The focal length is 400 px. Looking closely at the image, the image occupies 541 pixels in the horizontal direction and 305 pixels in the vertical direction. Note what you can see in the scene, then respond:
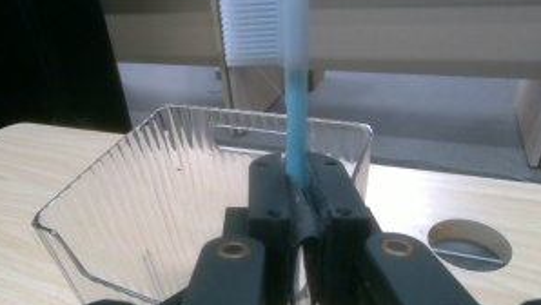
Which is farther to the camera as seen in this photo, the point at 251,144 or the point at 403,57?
the point at 403,57

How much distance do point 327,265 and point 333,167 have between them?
3.0 cm

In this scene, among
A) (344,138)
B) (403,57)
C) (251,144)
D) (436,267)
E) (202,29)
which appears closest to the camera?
(436,267)

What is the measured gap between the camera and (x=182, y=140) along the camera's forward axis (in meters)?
0.206

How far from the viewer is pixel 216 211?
0.720ft

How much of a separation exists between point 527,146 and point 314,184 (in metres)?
1.577

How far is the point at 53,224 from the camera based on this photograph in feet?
0.491

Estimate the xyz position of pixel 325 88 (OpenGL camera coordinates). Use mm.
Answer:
(301, 352, -2180)

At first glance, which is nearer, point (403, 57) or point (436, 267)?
point (436, 267)

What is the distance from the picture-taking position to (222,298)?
0.192 ft

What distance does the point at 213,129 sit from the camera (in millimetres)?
198

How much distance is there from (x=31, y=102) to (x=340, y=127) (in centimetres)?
145.0

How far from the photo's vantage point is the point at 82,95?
4.326 feet

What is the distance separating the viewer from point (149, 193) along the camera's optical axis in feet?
0.650

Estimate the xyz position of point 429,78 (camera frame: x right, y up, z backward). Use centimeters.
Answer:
(85.6, 39.6, -216.3)

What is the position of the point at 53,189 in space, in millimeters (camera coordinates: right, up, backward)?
(-203, -35, -358)

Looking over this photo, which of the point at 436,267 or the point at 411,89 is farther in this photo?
the point at 411,89

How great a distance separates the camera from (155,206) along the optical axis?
0.203 m

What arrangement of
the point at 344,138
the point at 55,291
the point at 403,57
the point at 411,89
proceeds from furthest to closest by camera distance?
the point at 411,89 → the point at 403,57 → the point at 55,291 → the point at 344,138

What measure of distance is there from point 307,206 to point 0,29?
1454mm

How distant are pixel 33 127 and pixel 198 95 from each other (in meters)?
1.831

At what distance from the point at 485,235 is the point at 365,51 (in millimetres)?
1228

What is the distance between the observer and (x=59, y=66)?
1285 millimetres
